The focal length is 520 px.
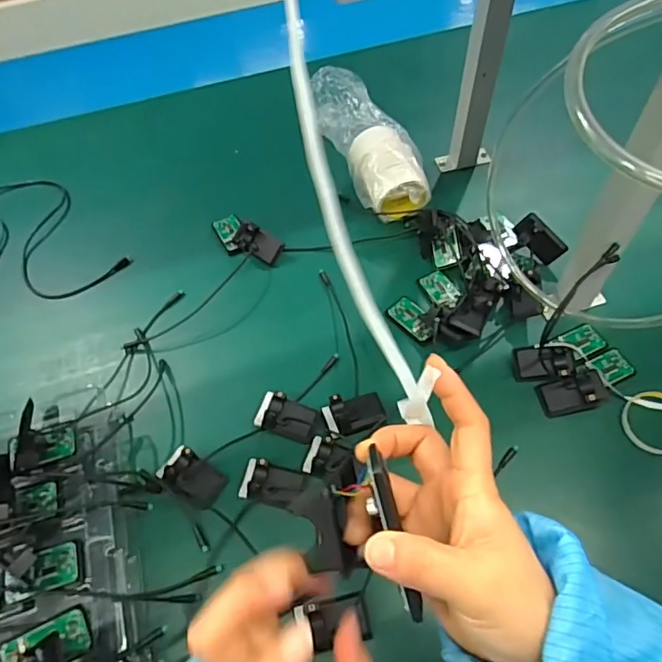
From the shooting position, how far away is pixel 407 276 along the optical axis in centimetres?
81.5

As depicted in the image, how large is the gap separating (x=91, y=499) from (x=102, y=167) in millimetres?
666

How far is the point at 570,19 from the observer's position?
28.02 inches

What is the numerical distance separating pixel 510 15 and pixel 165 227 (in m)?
0.657

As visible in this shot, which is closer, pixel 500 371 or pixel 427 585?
pixel 427 585

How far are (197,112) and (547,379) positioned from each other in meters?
0.820

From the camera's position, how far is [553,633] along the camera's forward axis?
9.29 inches

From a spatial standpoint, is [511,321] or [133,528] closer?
[133,528]

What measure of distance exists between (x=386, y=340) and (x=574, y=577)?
0.183 metres

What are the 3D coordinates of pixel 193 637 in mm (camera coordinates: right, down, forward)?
(-65, 145, 251)

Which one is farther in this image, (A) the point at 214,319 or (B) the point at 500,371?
(A) the point at 214,319

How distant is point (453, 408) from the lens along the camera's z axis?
291mm

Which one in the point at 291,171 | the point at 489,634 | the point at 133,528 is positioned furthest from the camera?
the point at 291,171

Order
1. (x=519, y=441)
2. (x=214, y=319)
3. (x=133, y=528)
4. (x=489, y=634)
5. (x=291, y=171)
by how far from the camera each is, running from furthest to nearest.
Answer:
1. (x=291, y=171)
2. (x=214, y=319)
3. (x=519, y=441)
4. (x=133, y=528)
5. (x=489, y=634)

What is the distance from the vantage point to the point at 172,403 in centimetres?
73.8

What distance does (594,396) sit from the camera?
660 mm

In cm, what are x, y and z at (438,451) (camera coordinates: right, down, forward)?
(6.4, 7.1, 30.8)

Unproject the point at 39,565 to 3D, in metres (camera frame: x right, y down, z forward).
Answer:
(-0.314, 0.252, 0.570)

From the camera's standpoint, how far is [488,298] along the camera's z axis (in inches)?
30.41

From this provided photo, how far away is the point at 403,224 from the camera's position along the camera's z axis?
0.888 metres

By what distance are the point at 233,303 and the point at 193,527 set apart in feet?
1.083

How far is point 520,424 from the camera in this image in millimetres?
711

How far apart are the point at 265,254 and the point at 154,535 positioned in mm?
444
